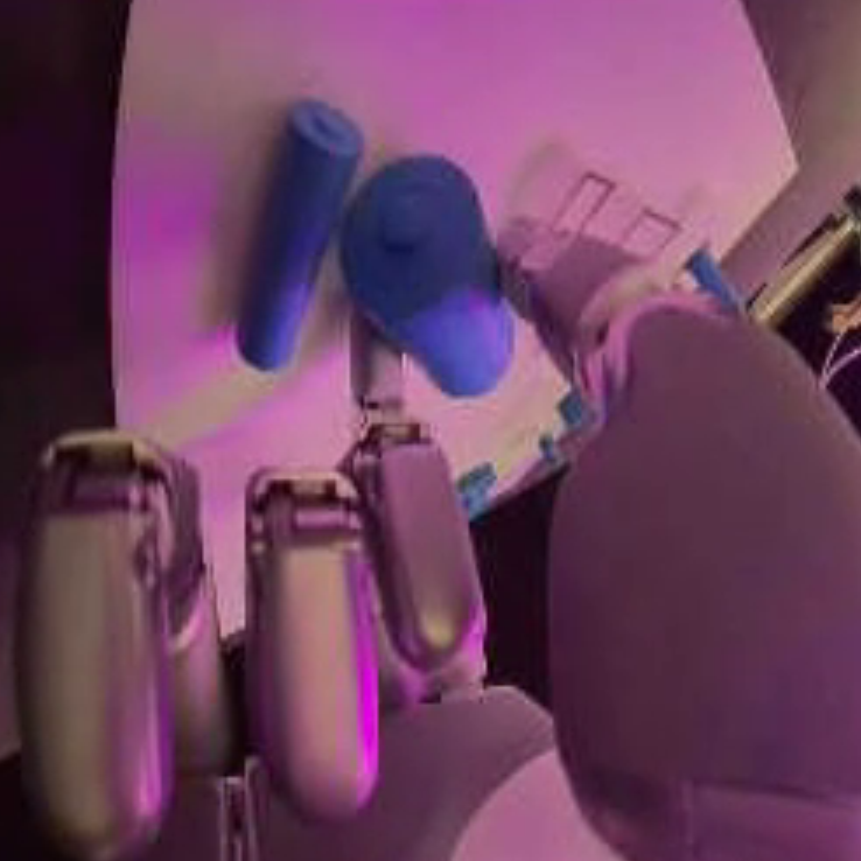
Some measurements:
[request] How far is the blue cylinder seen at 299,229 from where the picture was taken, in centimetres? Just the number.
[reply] 7.9
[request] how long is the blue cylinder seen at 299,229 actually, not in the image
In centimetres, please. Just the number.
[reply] 4.8
